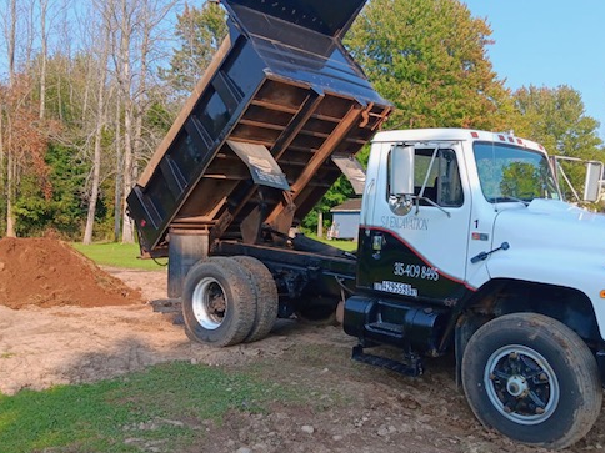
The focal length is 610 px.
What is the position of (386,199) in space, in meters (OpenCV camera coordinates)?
(0.82, -0.27, 5.95)

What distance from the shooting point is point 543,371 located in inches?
185

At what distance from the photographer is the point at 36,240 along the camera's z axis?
11864mm

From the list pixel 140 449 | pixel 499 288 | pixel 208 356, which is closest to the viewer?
pixel 140 449

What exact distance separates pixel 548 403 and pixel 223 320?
4020mm

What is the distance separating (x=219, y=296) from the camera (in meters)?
7.79

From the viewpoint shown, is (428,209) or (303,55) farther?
(303,55)

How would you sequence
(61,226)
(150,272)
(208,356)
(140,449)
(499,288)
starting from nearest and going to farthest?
1. (140,449)
2. (499,288)
3. (208,356)
4. (150,272)
5. (61,226)

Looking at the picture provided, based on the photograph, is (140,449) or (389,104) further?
(389,104)

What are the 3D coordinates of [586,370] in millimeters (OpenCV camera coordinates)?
(2093, 1057, 4493)

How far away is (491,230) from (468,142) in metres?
0.85

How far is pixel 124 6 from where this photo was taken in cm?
3346

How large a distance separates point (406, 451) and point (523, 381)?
3.52ft

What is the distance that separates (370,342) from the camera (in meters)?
6.19

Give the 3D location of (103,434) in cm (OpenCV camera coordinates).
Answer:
(-152, 159, 465)

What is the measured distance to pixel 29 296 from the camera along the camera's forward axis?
10773 mm

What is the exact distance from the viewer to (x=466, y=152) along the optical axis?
17.8 ft

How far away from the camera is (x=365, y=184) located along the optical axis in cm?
617

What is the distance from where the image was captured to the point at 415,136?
225 inches

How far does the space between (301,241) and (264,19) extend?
9.68 feet

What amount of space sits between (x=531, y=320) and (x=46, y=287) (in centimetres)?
905

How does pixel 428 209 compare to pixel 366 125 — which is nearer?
pixel 428 209

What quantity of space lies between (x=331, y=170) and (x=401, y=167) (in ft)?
10.7
